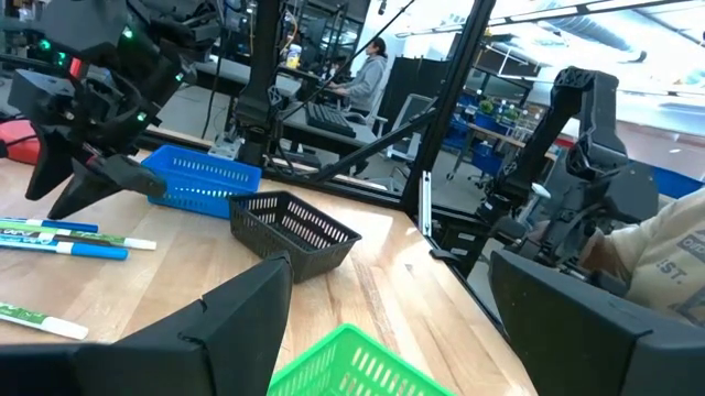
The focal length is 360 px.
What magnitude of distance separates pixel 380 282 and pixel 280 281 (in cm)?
41.1

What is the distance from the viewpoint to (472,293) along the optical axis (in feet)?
1.798

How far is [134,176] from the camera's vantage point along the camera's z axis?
1.096 feet

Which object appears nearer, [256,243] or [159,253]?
[159,253]

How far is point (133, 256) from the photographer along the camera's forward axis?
0.376 metres

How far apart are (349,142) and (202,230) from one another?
2.265 feet

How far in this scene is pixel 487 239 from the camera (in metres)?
0.880

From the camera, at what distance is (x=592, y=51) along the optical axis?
13.082 feet

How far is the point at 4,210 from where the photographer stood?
37.6 cm

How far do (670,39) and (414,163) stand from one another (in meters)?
4.559

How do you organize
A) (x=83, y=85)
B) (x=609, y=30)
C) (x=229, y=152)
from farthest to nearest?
(x=609, y=30), (x=229, y=152), (x=83, y=85)

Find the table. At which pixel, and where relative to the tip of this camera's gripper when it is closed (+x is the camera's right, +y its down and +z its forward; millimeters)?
(369, 251), offset (12, 61, 459)

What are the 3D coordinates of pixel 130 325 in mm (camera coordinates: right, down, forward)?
(-187, 103, 294)

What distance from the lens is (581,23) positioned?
3774 mm

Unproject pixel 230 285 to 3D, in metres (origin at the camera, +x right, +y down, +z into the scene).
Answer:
(-0.029, 0.019, 0.082)

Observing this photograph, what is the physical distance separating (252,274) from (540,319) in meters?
0.069

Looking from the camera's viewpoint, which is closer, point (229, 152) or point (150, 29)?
point (150, 29)

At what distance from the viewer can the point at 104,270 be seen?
1.123 feet
